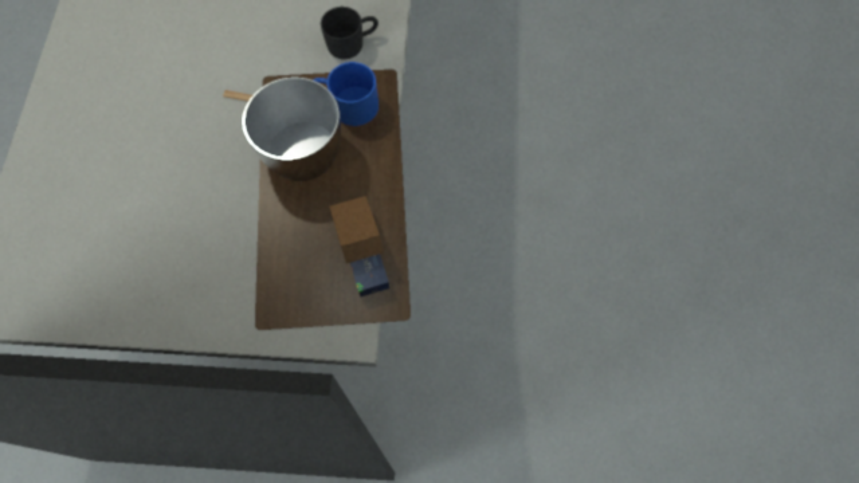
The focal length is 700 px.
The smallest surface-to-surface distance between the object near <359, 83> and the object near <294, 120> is 13 mm.
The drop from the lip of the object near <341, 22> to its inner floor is 64 mm.
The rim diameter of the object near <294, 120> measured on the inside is 159 mm.
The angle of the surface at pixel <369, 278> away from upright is 89 deg.
